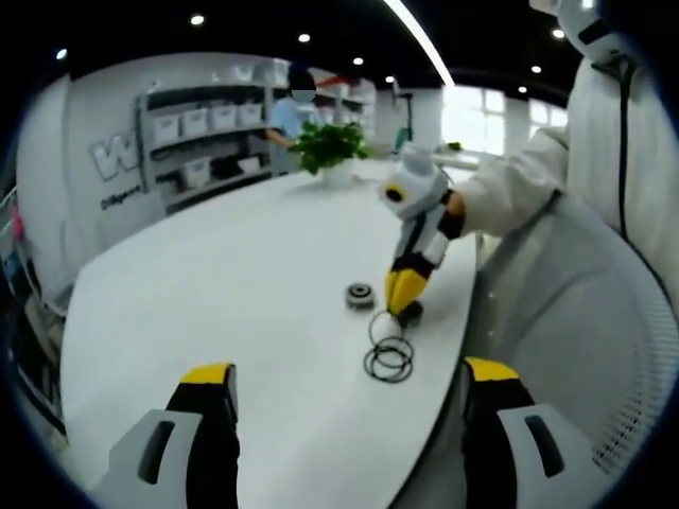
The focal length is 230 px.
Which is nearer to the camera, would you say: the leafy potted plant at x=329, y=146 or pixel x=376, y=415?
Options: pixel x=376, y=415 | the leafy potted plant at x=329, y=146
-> pixel x=376, y=415
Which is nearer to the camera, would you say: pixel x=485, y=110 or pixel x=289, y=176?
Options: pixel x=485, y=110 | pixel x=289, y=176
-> pixel x=289, y=176
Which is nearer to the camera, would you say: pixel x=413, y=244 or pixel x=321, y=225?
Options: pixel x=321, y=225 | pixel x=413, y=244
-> pixel x=413, y=244
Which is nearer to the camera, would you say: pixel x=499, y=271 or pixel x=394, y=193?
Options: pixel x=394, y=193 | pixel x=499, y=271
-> pixel x=394, y=193
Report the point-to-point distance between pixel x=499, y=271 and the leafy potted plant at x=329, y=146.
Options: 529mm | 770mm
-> 770mm
